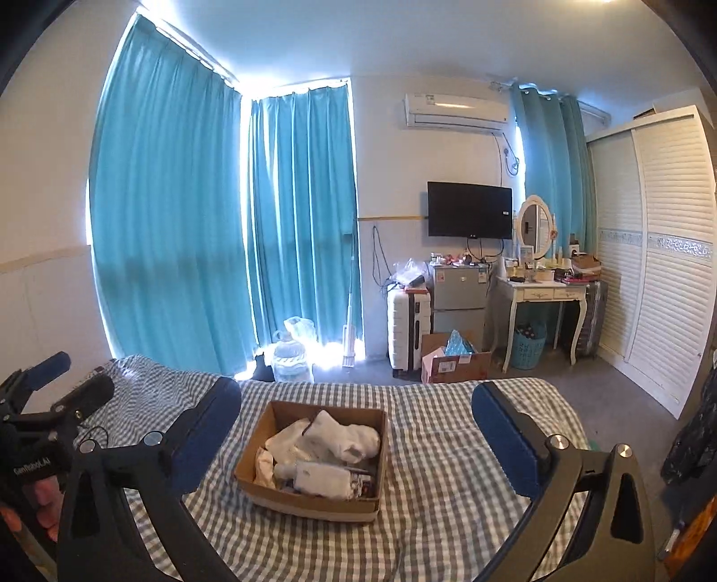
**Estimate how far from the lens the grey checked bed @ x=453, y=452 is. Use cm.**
44.6 centimetres

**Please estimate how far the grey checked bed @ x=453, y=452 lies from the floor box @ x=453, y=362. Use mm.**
1166 millimetres

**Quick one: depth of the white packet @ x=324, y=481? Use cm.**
29.8 centimetres

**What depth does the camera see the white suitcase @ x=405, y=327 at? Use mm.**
1858 millimetres

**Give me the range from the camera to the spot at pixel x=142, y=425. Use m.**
0.438 metres

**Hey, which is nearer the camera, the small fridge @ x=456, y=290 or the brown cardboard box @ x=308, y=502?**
The brown cardboard box

